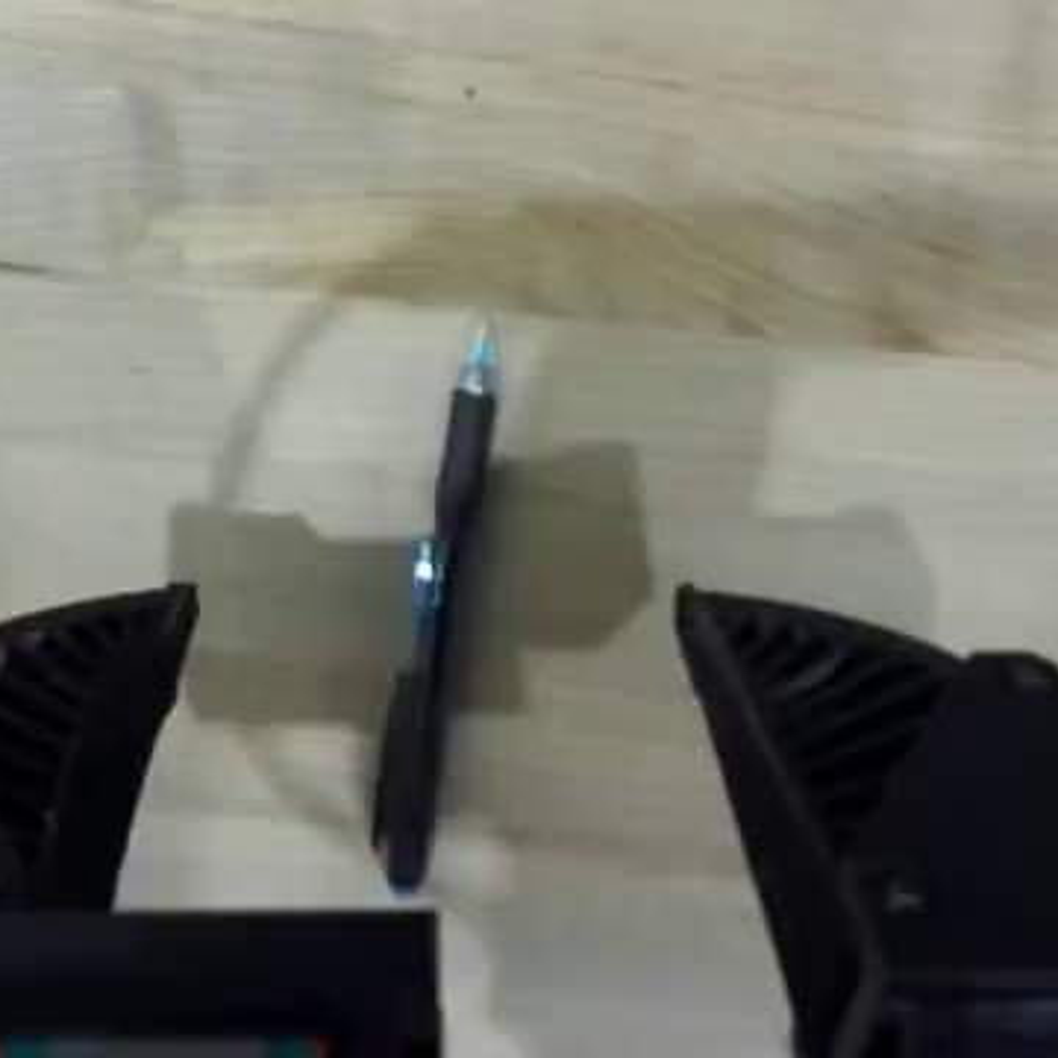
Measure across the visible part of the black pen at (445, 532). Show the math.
Real size ≈ 14.0 cm
Edge pixels: (393, 884), (475, 338)
Size in pixels = √((475 - 393)² + (884 - 338)²) = 552 px
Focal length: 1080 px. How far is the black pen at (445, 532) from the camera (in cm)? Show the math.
Distance from the camera = focal length · real size / size in pixels = 1080 · 14.0 / 552 = 27.4 cm
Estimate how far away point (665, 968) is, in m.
0.283
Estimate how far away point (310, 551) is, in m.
0.274
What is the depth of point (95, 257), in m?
0.267
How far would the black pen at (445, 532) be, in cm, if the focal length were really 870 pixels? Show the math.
Distance from the camera = focal length · real size / size in pixels = 870 · 14.0 / 552 = 22.1 cm
